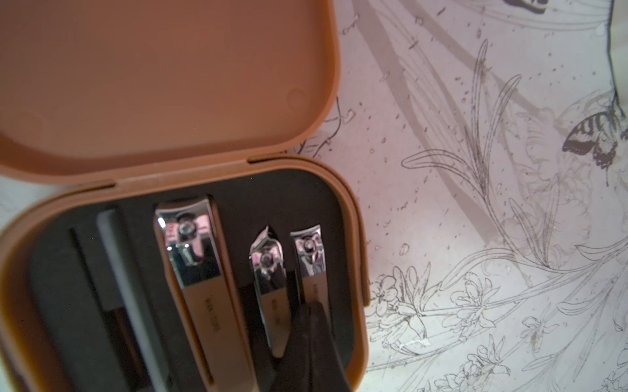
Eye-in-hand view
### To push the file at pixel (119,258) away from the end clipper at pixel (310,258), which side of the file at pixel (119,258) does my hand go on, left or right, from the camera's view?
right

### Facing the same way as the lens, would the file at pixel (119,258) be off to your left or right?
left

